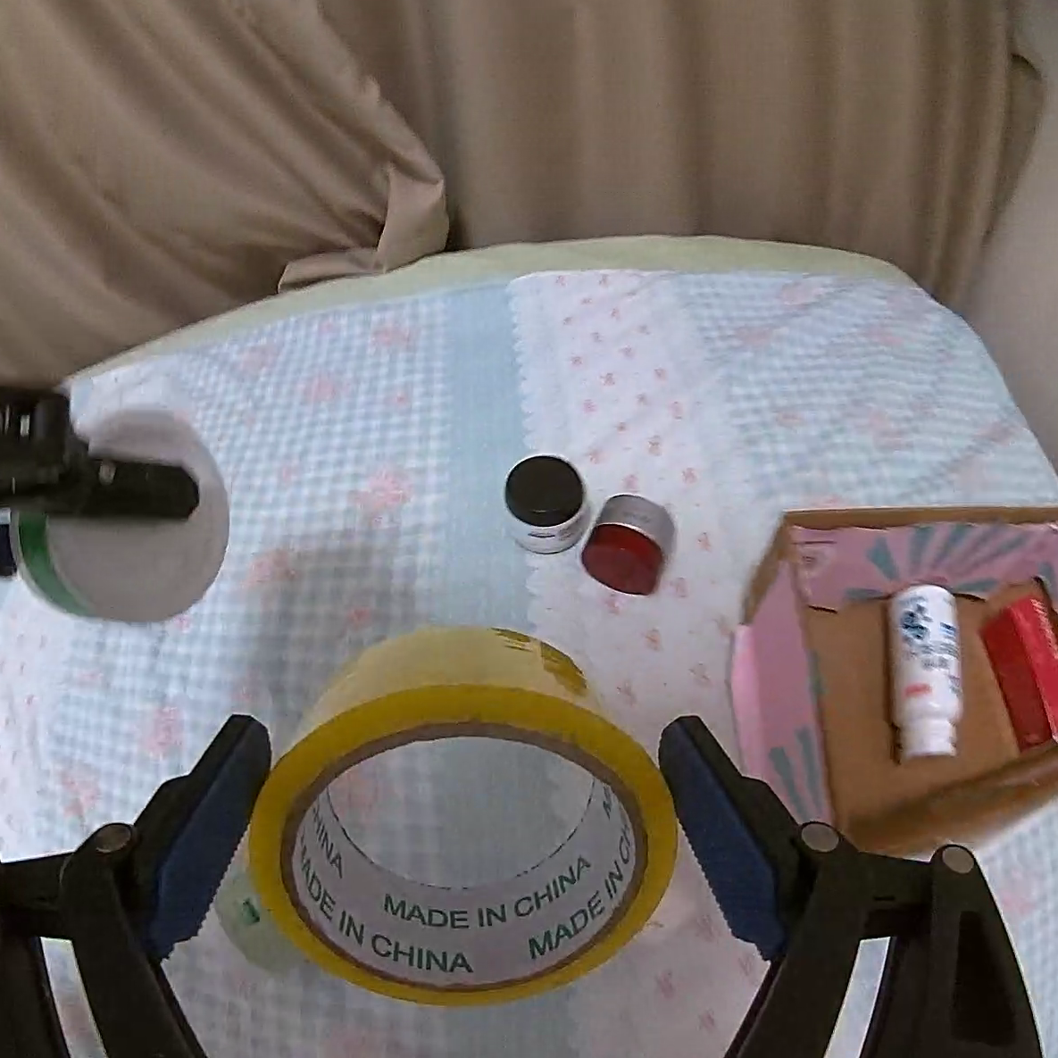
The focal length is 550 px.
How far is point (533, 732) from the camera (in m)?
0.091
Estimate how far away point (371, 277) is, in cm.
57.6
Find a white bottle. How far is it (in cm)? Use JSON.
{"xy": [923, 612], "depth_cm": 23.1}
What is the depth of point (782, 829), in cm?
6.9
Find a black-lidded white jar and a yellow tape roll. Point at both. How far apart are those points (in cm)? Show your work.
Black-lidded white jar: at (546, 503), depth ≈ 33.5 cm
Yellow tape roll: at (527, 934), depth ≈ 11.4 cm
Difference in the image plane ≈ 13.8 cm
Depth difference = 33.5 - 11.4 = 22.1 cm
Distance = √(difference in the image plane² + depth difference²) = √(13.8² + 22.1²) = 26.1 cm
